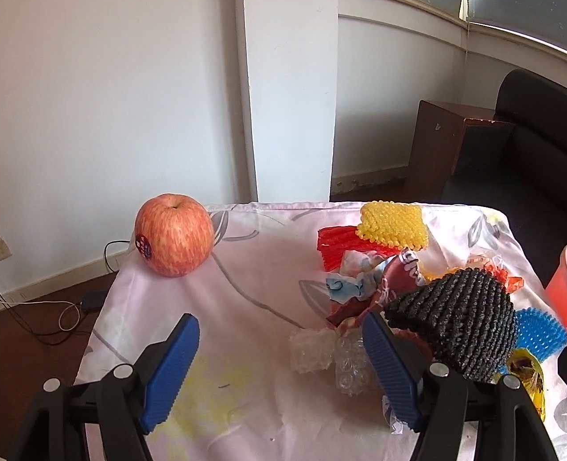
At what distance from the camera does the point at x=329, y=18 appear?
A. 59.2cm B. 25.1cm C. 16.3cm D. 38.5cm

A.

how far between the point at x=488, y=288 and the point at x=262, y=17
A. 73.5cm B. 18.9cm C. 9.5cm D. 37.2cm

A.

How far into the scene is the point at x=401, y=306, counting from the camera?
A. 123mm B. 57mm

A.

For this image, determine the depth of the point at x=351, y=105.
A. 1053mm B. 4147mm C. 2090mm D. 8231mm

A.

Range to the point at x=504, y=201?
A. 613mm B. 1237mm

A.

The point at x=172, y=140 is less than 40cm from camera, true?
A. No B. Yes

A.

